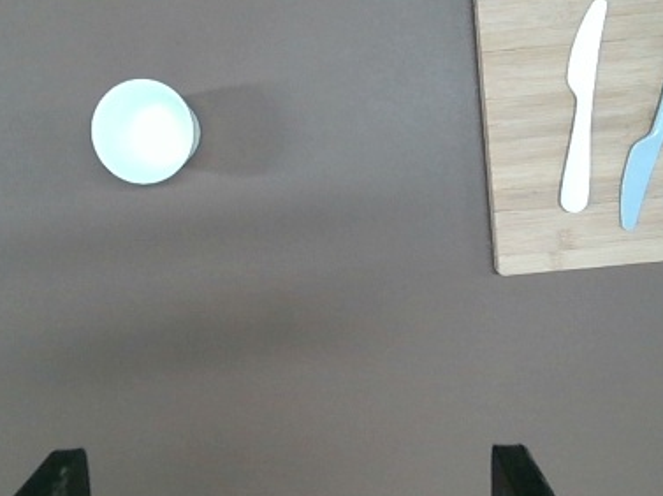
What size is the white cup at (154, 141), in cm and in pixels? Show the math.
Physical size ≈ 7.7 cm
Opposite edges: (106, 94), (181, 168)
Size in pixels = √((181 - 106)² + (168 - 94)²) = 105 px
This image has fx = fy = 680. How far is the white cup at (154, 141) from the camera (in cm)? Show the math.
Depth = focal length · physical size / size in pixels = 680 · 7.7 / 105 = 49.9 cm
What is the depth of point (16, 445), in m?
0.610
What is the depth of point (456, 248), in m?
0.580
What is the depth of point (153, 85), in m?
0.502
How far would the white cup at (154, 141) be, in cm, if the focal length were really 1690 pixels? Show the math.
Depth = focal length · physical size / size in pixels = 1690 · 7.7 / 105 = 123.9 cm
